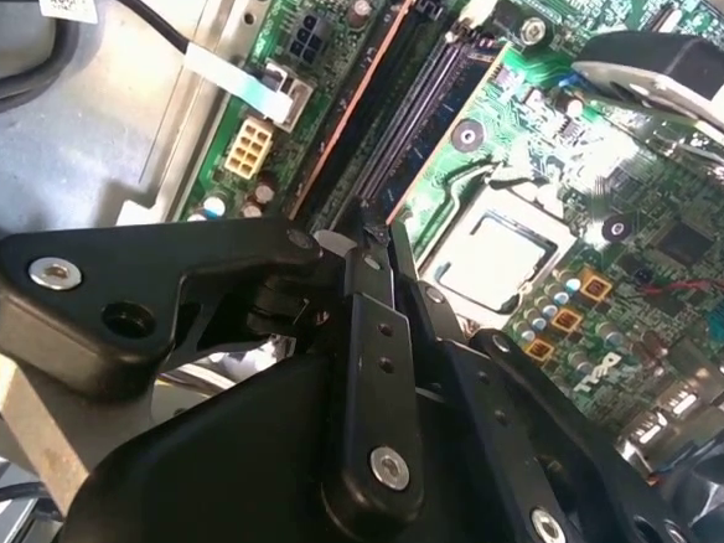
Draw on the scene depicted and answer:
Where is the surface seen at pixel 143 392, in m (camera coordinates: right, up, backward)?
(-0.032, -0.017, -0.070)

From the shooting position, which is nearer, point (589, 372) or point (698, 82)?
point (698, 82)

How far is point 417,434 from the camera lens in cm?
7.3

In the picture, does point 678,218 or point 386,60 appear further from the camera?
point 678,218

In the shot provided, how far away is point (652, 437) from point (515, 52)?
0.663 feet

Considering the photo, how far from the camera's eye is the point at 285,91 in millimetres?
158

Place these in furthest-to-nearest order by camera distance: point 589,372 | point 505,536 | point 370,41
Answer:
point 589,372 > point 370,41 > point 505,536

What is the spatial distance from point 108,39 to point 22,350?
0.150 metres

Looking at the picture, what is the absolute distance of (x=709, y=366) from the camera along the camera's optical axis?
0.730ft

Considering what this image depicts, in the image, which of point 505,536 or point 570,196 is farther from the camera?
point 570,196

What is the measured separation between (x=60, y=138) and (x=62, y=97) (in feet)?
0.053

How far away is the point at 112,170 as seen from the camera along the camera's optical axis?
0.194 meters

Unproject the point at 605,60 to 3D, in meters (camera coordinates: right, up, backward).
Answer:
(0.063, 0.055, -0.126)

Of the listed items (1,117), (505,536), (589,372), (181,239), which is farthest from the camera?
(589,372)

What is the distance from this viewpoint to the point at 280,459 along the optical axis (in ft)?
0.216

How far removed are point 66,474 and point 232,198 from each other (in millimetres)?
131

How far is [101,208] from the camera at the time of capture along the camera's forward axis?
0.661 feet

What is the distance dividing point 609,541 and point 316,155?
4.94 inches

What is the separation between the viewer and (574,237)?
0.195 m

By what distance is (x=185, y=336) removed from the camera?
3.71 inches

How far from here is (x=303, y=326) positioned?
11.5 centimetres

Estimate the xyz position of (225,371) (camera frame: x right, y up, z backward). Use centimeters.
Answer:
(-6.5, -4.7, -23.2)

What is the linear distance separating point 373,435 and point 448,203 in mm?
134
